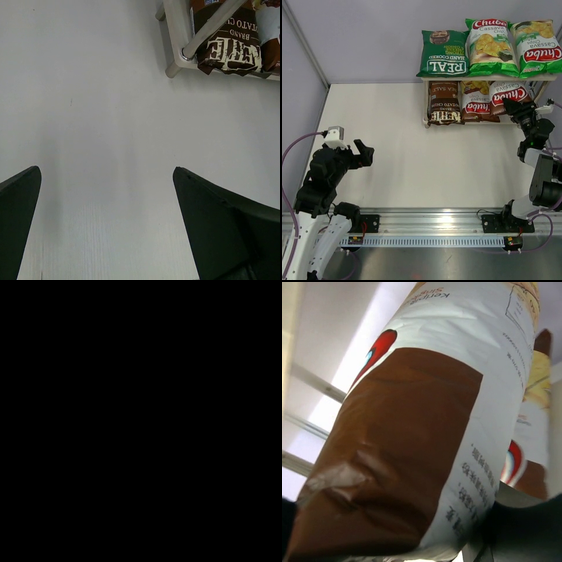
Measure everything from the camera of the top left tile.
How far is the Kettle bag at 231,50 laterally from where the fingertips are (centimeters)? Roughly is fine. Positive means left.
-22

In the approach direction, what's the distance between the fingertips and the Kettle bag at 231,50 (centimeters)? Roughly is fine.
32

